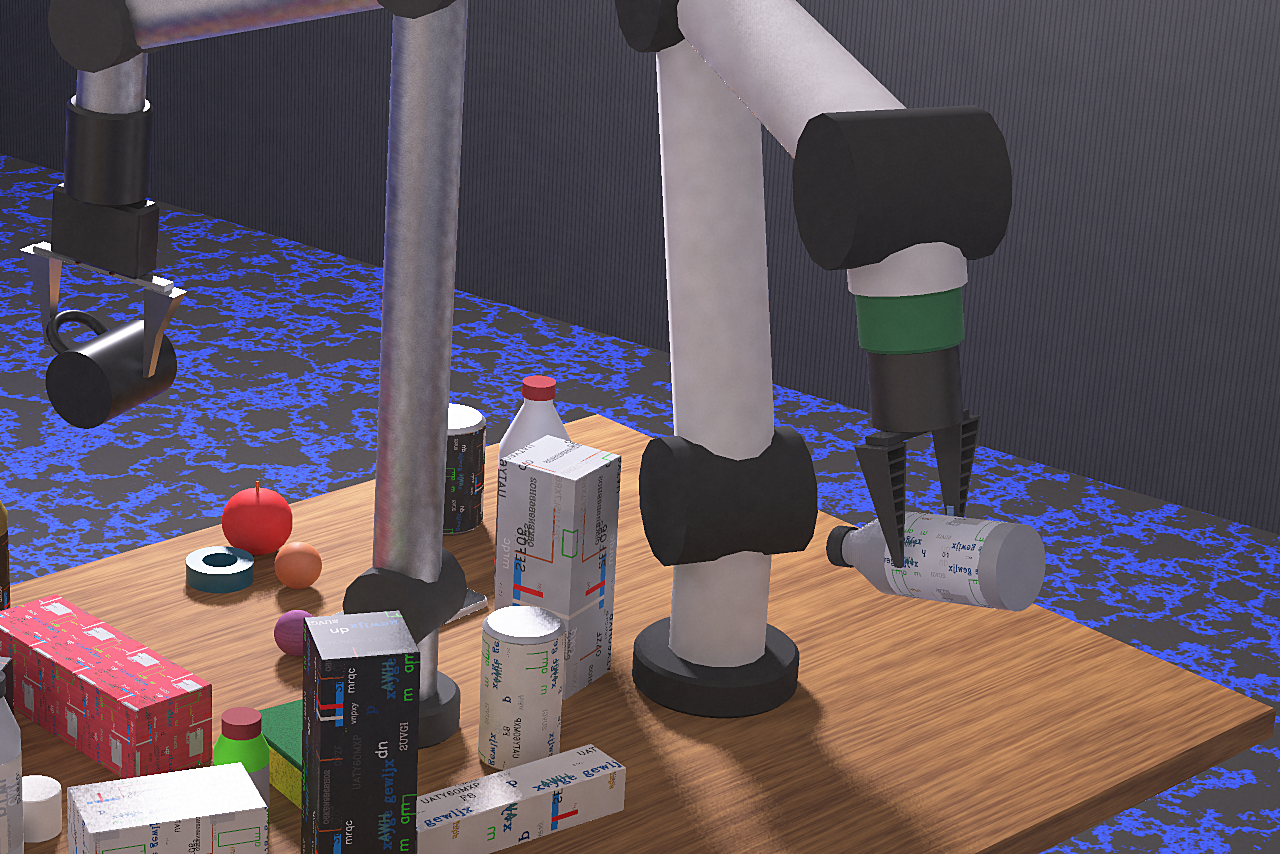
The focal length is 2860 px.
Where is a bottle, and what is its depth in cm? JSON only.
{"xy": [948, 560], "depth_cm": 200.0}
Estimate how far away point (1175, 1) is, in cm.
468.0
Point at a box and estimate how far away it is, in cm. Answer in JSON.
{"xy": [105, 690], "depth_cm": 223.7}
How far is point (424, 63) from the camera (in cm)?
211.8
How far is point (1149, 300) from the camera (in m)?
4.857
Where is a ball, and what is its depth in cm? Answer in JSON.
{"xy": [291, 632], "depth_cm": 244.0}
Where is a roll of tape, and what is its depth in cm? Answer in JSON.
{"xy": [219, 569], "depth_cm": 257.5}
